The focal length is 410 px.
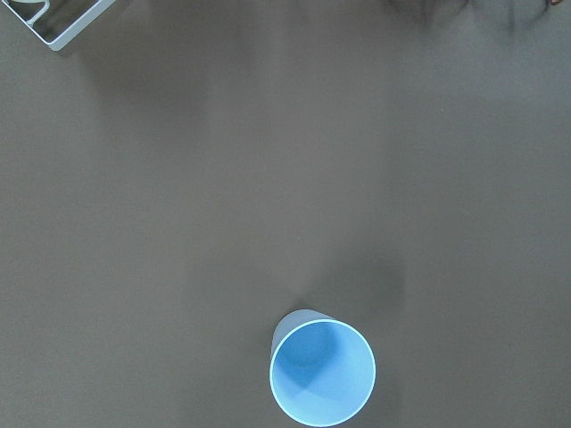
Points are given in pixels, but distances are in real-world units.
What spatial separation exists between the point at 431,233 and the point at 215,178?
20.9 centimetres

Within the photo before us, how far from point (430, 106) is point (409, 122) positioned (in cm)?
2.6

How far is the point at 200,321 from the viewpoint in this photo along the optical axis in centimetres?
36.6

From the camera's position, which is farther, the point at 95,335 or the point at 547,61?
the point at 547,61

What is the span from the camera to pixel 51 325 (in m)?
0.351

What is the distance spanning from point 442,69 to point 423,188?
118 mm

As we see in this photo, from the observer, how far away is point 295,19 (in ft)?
1.256

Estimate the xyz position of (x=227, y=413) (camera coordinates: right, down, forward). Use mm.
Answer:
(-52, 175, 368)

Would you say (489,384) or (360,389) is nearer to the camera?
(360,389)

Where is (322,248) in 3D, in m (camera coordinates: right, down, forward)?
(0.034, 0.029, 0.381)

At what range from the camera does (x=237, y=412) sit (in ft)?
1.211

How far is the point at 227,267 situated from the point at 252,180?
0.266 ft

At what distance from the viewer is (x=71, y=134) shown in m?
0.356

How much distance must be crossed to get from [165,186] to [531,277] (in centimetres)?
36.0

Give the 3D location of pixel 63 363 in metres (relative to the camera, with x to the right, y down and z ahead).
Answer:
(-0.188, 0.125, 0.351)

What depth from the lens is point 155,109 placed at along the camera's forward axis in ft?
1.198

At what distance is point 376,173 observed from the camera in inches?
15.33

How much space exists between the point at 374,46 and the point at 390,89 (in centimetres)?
4.3

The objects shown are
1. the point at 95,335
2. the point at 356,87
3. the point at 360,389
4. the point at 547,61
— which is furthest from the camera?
the point at 547,61

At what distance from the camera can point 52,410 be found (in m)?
0.349

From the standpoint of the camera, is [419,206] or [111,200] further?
[419,206]

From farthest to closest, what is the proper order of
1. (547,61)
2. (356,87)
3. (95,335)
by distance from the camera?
1. (547,61)
2. (356,87)
3. (95,335)

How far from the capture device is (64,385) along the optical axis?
13.81 inches
